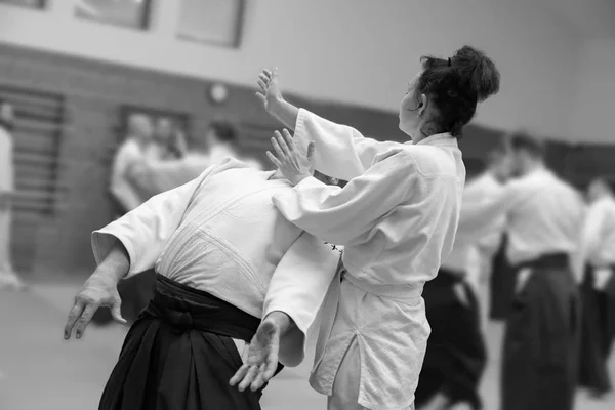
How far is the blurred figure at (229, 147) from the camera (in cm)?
359.4
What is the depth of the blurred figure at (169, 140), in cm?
451.6
